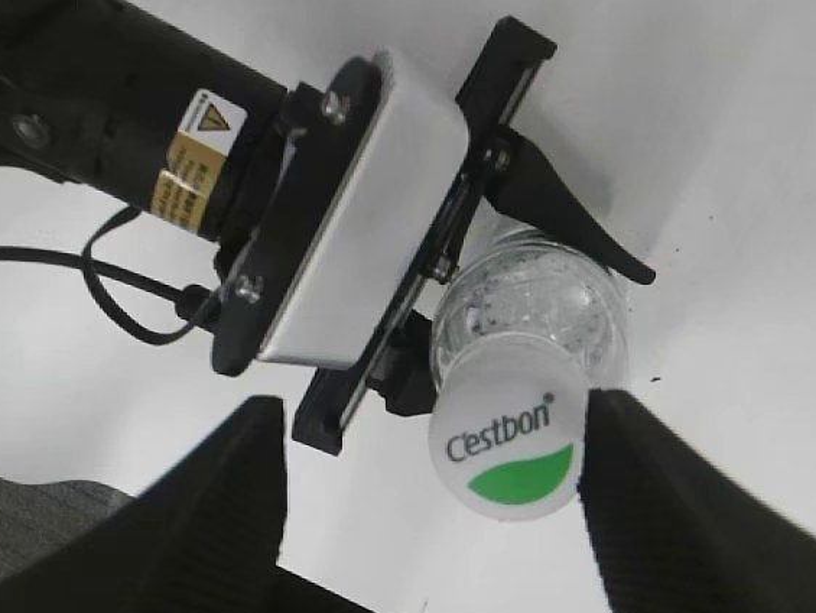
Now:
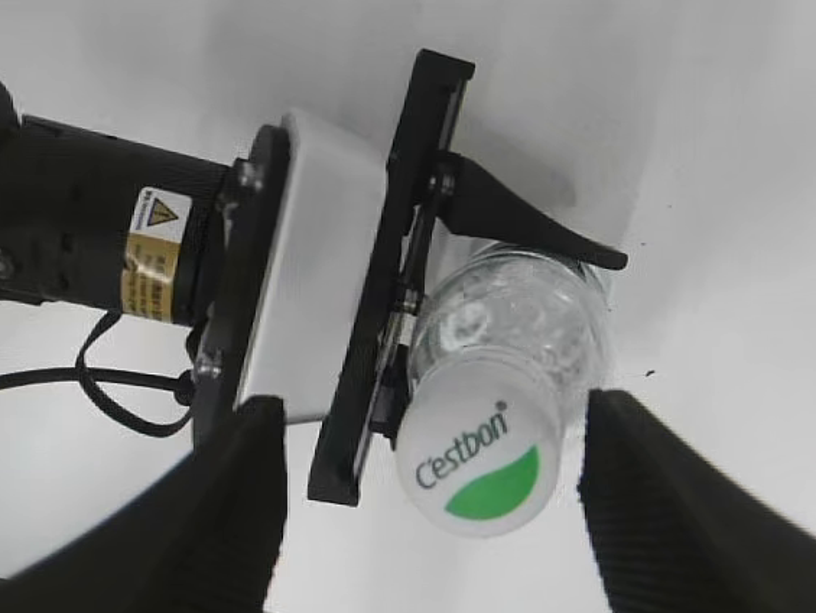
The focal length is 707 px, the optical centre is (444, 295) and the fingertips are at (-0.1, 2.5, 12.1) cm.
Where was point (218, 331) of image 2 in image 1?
[260, 257]
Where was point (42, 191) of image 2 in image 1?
[98, 69]
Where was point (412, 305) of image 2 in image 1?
[442, 274]
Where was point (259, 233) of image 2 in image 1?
[328, 168]
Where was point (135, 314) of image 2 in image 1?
[159, 216]
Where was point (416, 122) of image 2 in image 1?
[483, 90]
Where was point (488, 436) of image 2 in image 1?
[528, 424]
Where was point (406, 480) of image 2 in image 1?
[435, 450]
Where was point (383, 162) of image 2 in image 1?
[465, 124]
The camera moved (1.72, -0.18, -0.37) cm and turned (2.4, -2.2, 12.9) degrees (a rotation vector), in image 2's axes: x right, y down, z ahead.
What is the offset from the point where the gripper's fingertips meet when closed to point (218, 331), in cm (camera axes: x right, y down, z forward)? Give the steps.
In image 1: (260, 257)
Lens distortion: small
With the camera's turn undone = (260, 257) rotated by (-2.4, 2.2, -12.9) degrees = (288, 325)
Parallax in x = 288 - 218 = 70 px
Pixels from centre = 288 - 444 = -156 px
Depth = (focal length × move right - pixels from centre × move ahead) / parallax = (707 × 1.72 - (-156) × (-0.37)) / 70 = (1216.04 - 57.72) / 70 = 1158.32 / 70 = 16.5 cm
Right of the camera = (x - centre x) × depth / focal length = (218 - 444) × 16.5 / 707 = -5.3 cm
Down from the camera = (y - centre y) × depth / focal length = (331 - 295) × 16.5 / 707 = 0.8 cm
From the fingertips = (right, down, depth) - fingertips = (-5.3, 0.8, 16.5) - (-0.1, 2.5, 12.1) = (-5.2, -1.7, 4.4) cm
Between the fingers? no
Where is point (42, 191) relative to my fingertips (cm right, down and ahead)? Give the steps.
In image 1: (98, 69)
Lens distortion: small
With the camera's turn undone = (98, 69) rotated by (-2.4, 2.2, -12.9) degrees = (97, 182)
Parallax in x = 97 - 42 = 55 px
Pixels from centre = 97 - 444 = -347 px
Depth = (focal length × move right - pixels from centre × move ahead) / parallax = (707 × 1.72 - (-347) × (-0.37)) / 55 = (1216.04 - 128.39) / 55 = 1087.65 / 55 = 19.8 cm
Right of the camera ≈ -11.1 cm
Down from the camera ≈ -2.9 cm
From the fingertips = (right, down, depth) - fingertips = (-11.1, -2.9, 19.8) - (-0.1, 2.5, 12.1) = (-11.0, -5.4, 7.7) cm
Between the fingers? no
